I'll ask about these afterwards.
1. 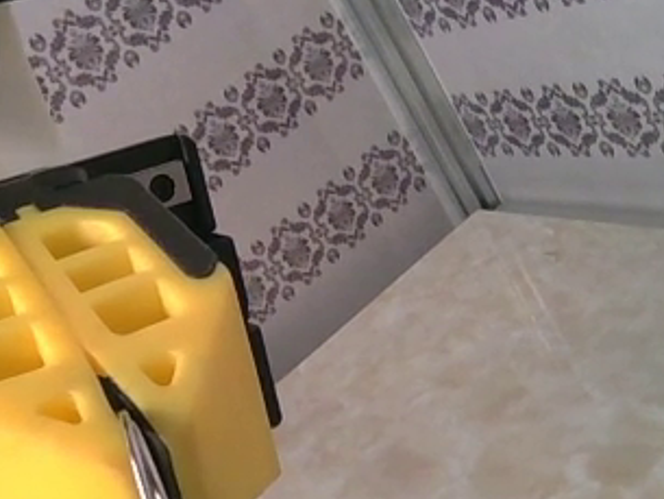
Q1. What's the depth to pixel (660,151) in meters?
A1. 0.704 m

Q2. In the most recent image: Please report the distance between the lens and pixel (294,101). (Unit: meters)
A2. 0.832 m

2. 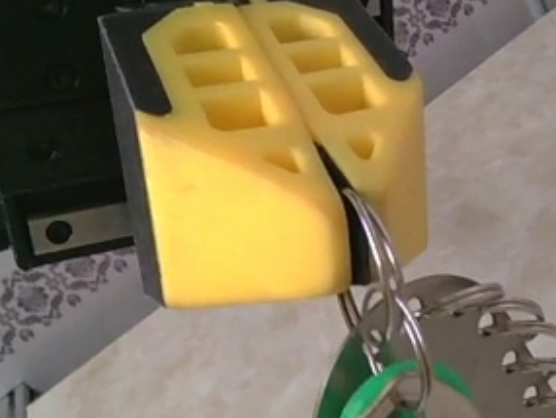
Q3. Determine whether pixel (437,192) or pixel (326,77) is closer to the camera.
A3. pixel (326,77)

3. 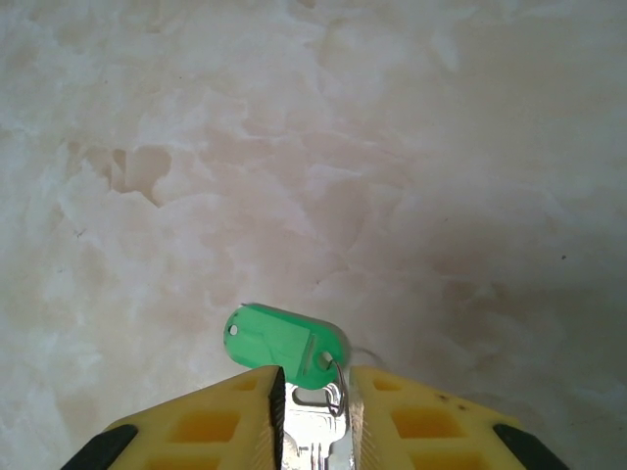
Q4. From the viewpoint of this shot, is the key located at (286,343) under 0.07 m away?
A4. no

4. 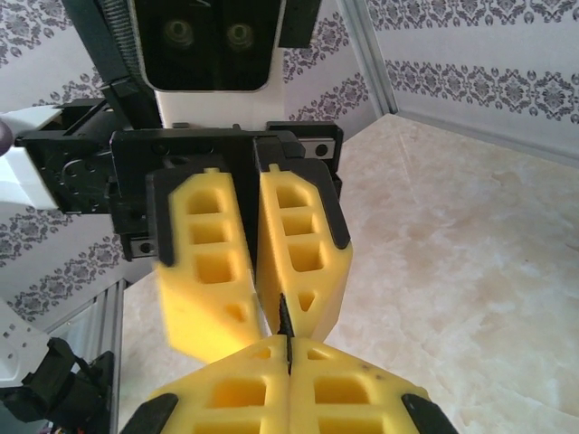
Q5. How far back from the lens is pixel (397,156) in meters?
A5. 0.665 m

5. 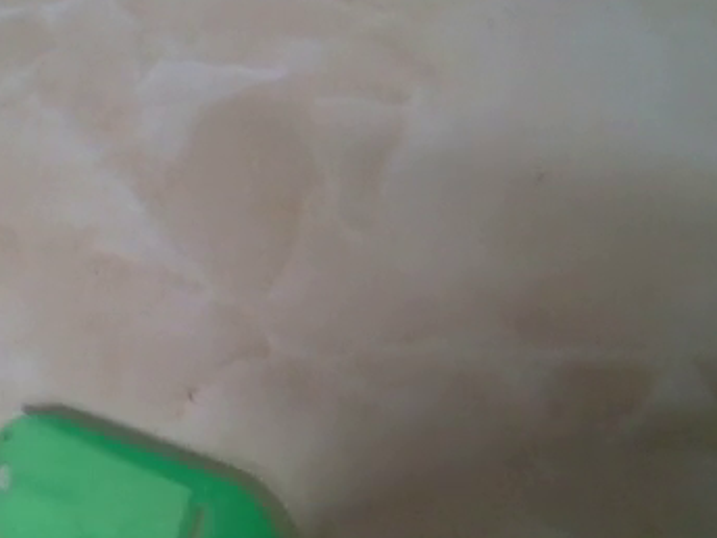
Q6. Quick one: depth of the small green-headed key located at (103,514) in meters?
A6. 0.104 m

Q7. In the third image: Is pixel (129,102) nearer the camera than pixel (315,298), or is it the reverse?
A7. pixel (315,298)

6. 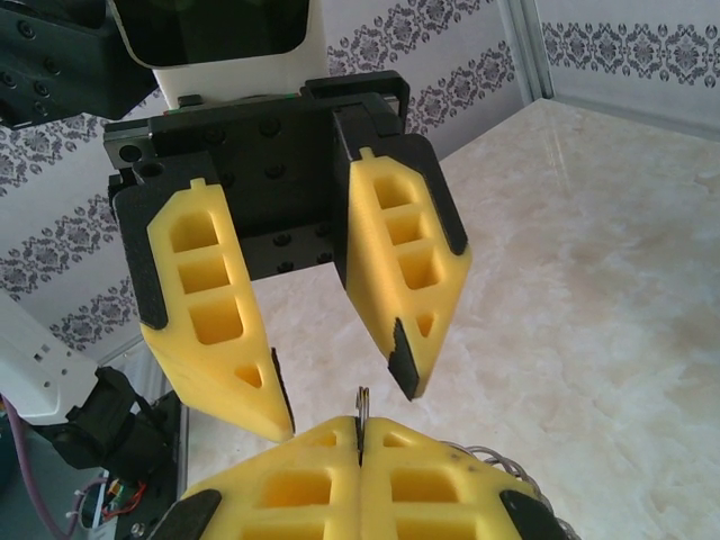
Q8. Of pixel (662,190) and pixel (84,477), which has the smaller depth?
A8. pixel (662,190)

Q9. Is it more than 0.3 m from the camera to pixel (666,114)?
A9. yes

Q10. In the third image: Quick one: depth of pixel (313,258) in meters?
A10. 0.143 m

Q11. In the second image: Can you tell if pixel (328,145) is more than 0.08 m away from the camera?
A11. yes

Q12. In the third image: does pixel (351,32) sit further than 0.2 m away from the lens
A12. no

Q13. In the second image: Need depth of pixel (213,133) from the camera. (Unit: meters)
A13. 0.120 m

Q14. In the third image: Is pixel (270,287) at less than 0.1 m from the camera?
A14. no

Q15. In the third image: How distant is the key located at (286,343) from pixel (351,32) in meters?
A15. 0.124 m

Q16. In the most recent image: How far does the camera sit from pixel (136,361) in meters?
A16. 0.730 m

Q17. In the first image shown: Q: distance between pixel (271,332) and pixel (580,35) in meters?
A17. 0.370 m

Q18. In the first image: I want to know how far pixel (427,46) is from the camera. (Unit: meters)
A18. 0.846 m

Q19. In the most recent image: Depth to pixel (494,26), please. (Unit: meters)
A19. 0.718 m

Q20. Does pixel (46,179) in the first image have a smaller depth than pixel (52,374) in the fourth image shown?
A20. yes

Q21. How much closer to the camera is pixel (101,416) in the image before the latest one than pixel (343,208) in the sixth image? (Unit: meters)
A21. 0.034 m

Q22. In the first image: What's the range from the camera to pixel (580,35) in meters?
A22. 0.693 m

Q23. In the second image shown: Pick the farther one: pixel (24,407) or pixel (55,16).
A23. pixel (24,407)

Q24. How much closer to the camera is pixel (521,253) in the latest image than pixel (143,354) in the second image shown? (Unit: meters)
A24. 0.242 m

